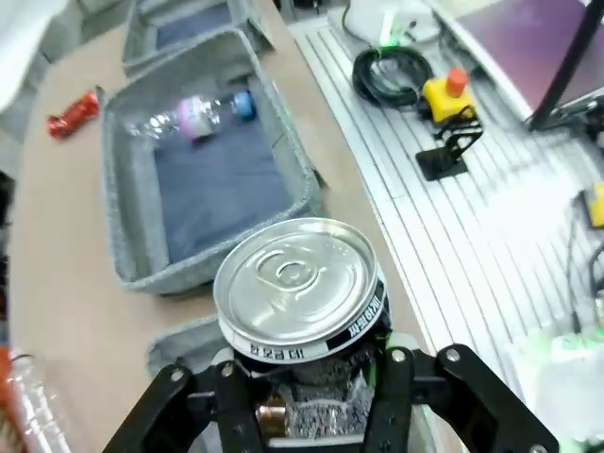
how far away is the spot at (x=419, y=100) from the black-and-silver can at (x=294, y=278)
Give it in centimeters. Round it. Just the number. 58
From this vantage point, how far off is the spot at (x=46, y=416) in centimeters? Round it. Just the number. 31
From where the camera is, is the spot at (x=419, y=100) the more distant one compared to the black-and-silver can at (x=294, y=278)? Yes.
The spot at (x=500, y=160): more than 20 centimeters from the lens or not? Yes.
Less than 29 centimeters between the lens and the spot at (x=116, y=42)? No.
